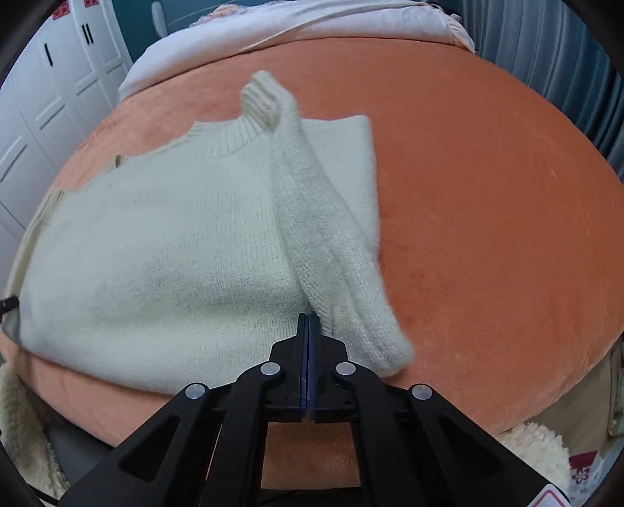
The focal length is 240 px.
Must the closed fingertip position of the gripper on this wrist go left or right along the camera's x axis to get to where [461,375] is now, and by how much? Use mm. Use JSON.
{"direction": "right", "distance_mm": 79}

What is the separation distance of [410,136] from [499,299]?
0.177 meters

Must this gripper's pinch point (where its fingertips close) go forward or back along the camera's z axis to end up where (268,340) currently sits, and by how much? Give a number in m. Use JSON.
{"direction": "back", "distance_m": 0.020}

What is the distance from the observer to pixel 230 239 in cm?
12.3

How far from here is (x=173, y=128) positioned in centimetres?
28.6

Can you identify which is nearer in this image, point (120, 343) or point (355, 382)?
point (355, 382)

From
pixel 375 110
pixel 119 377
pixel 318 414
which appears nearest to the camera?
pixel 318 414

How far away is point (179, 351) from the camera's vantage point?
0.340 feet

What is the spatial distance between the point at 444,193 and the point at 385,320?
127mm

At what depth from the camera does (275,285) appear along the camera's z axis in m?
0.112

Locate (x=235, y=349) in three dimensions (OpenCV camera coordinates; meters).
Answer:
(-0.037, 0.041, 0.106)

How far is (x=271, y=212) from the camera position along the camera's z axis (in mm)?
130

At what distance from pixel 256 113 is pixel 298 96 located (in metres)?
0.150

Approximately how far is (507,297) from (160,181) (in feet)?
0.862

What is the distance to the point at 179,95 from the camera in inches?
15.44

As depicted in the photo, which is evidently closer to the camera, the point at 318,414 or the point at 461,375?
the point at 318,414

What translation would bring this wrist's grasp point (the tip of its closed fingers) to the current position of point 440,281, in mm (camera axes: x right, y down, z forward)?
(74, -26, 1)

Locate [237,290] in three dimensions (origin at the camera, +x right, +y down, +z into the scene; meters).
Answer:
(-0.036, 0.013, 0.112)

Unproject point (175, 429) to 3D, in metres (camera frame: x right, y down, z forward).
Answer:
(-0.041, 0.050, 0.051)

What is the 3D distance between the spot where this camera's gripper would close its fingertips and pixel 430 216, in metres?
0.110

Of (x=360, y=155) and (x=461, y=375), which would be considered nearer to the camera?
(x=461, y=375)

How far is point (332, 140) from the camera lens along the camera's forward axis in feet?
0.530

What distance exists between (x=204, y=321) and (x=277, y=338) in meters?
0.038

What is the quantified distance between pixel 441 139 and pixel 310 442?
0.282 m

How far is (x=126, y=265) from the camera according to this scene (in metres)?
0.114

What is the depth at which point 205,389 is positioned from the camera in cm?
6.7

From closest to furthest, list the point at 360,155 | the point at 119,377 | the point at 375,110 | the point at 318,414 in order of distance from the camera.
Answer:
the point at 318,414 < the point at 119,377 < the point at 360,155 < the point at 375,110
